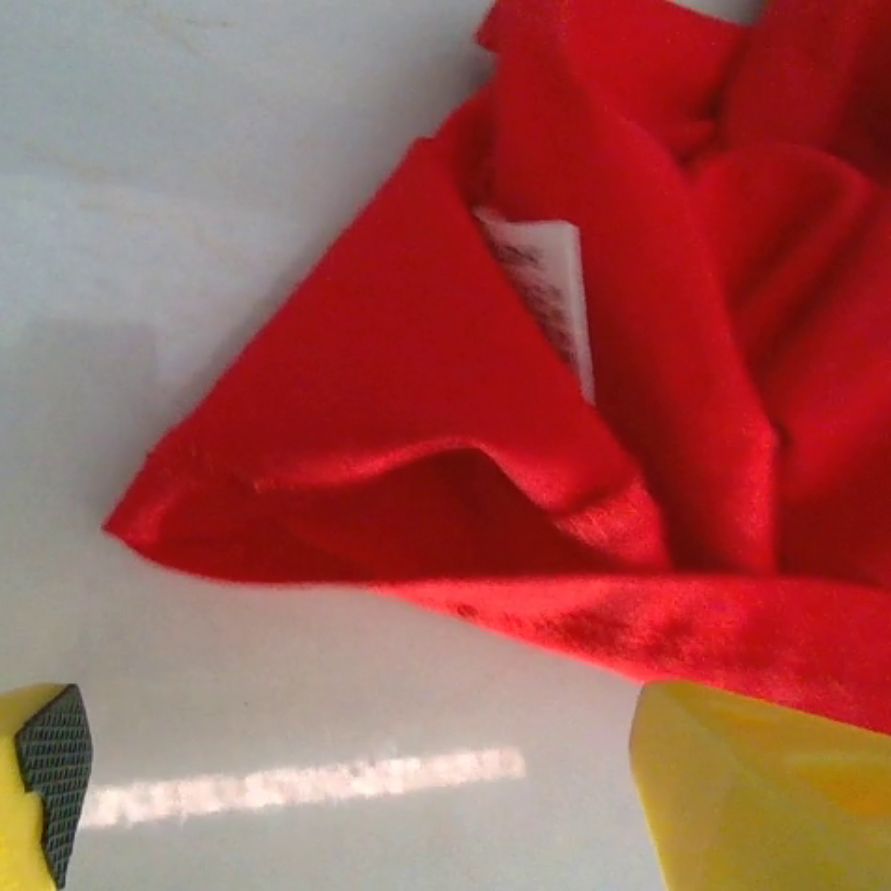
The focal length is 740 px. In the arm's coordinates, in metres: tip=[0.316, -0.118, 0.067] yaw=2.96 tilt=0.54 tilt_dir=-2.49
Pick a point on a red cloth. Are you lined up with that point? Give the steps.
Red cloth: at (729, 527)
Going straight down, the gripper lands at: (259, 618)
Gap right in the picture ≈ 0.067 m
Gap up in the picture ≈ 0.019 m
Picture right, in the arm's axes = (cos(yaw), sin(yaw)) = (cos(2.96), sin(2.96)) = (-0.984, 0.181)
Picture up, in the arm's axes = (-sin(yaw), cos(yaw)) = (-0.181, -0.984)
Move = gap right * picture right + gap up * picture up = 0.067 * (-0.984, 0.181) + 0.019 * (-0.181, -0.984) = (-0.069, -0.007) m
Goal = tip + move = (0.316, -0.118) + (-0.069, -0.007) = (0.247, -0.125) m
Length of the move = sqrt((-0.069)^2 + (-0.007)^2) = 0.069 m
Lined up (within 0.02 m)? 0.069 >= 0.02, so no
